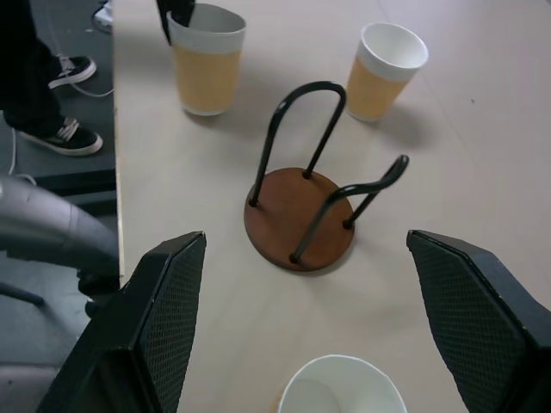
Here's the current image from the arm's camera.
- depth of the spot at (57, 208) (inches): 19.7
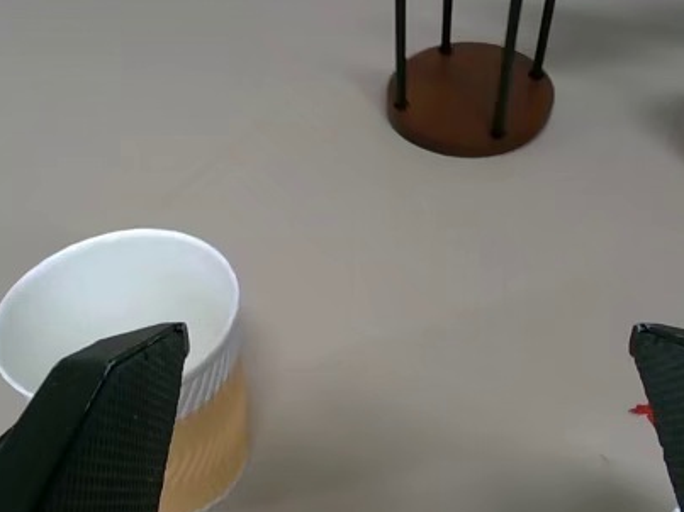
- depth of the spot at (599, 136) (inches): 16.0
